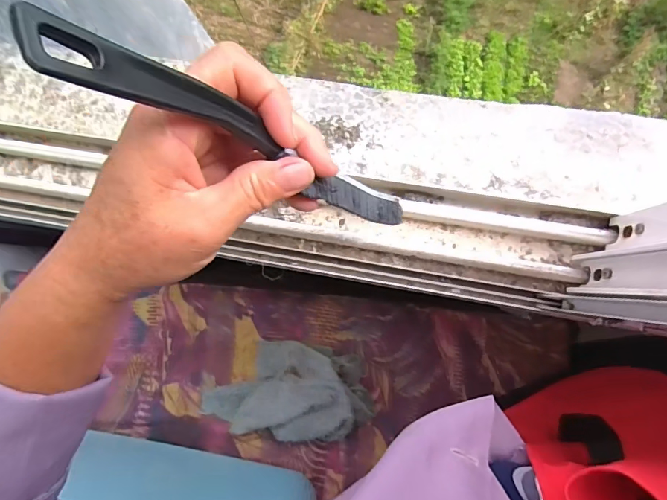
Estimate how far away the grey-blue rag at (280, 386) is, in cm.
58.7
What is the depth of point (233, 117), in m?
0.198
